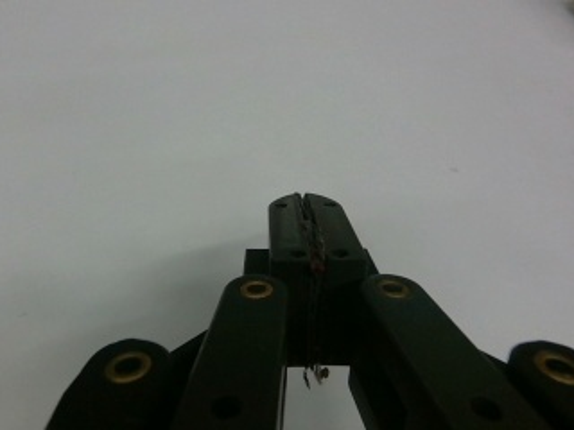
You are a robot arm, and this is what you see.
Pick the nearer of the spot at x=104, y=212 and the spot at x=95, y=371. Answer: spot at x=95, y=371
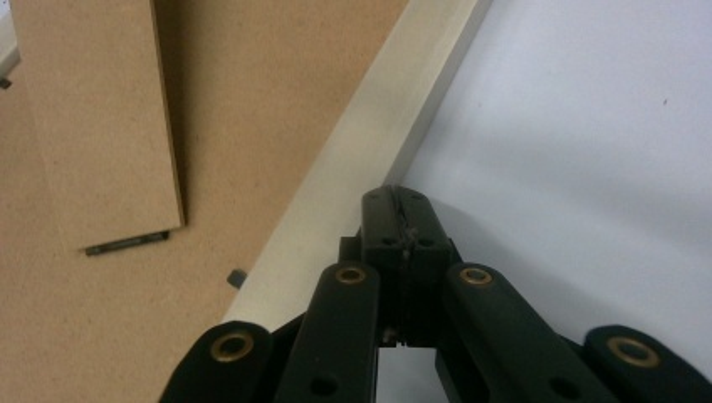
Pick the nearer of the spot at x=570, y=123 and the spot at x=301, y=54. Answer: spot at x=570, y=123
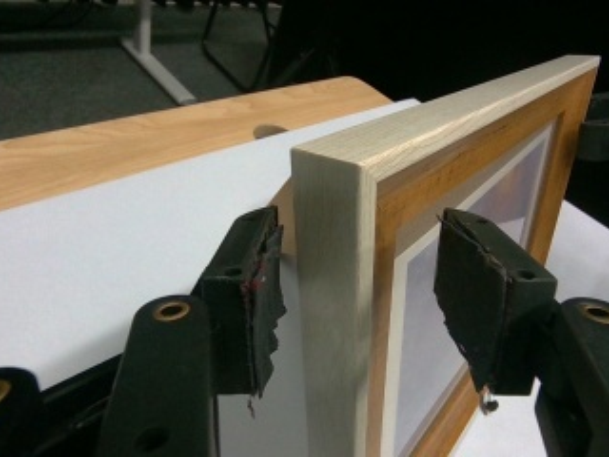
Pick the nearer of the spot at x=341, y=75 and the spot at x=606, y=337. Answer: spot at x=606, y=337
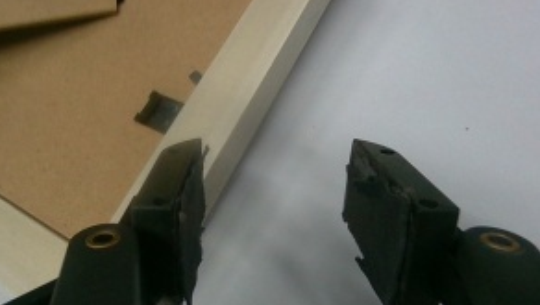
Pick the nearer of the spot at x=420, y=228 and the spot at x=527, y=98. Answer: spot at x=420, y=228
